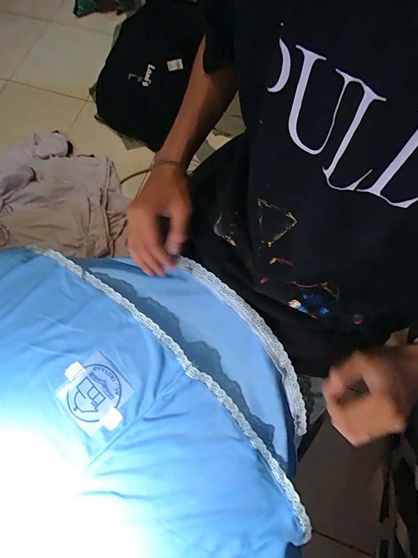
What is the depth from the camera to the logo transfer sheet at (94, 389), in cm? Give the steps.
Opposite edges: (69, 365), (118, 425)
Actual size across the view ≈ 10.5 cm
Apparent size = √((118 − 69)² + (425 − 365)²) = 77 px
Focal length ≈ 290 px
Distance from the camera = focal length × actual size ÷ apparent size = 290 × 10.5 ÷ 77 = 39.5 cm
